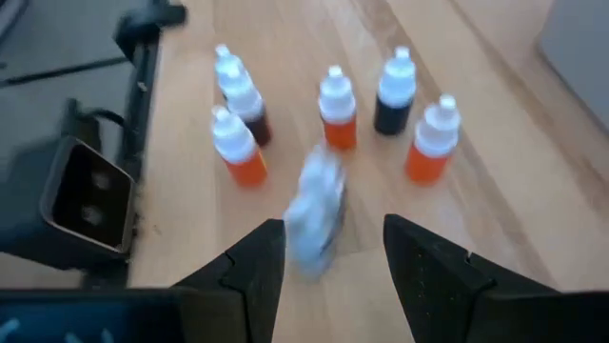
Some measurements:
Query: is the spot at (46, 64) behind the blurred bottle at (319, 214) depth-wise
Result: yes
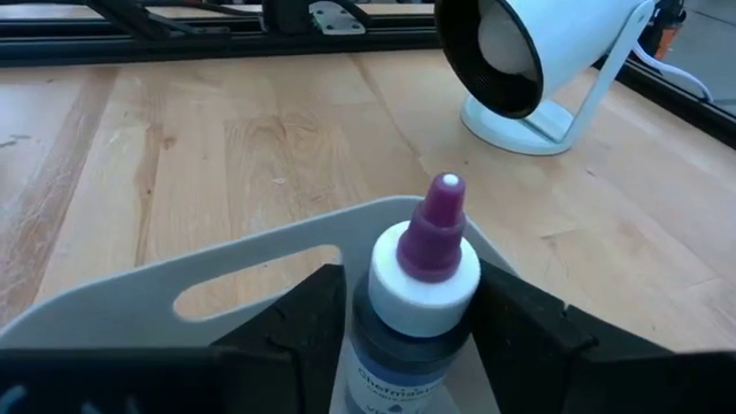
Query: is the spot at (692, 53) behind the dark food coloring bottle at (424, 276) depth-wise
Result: yes
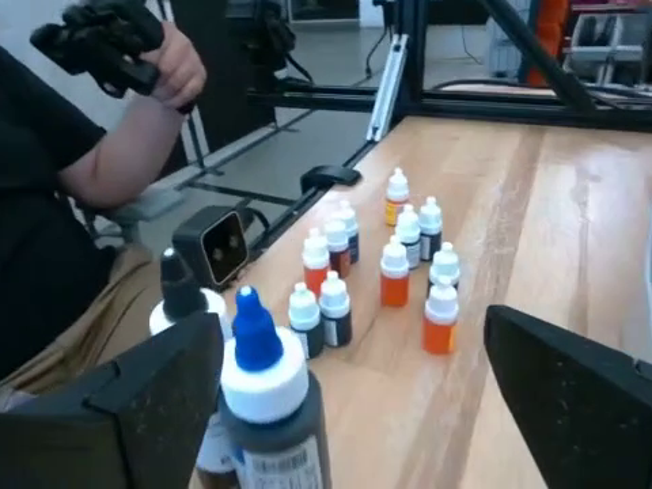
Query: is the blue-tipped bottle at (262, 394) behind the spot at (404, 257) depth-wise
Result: no
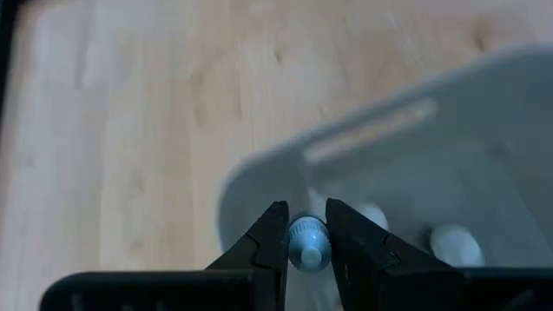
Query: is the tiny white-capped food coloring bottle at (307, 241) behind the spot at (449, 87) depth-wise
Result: no
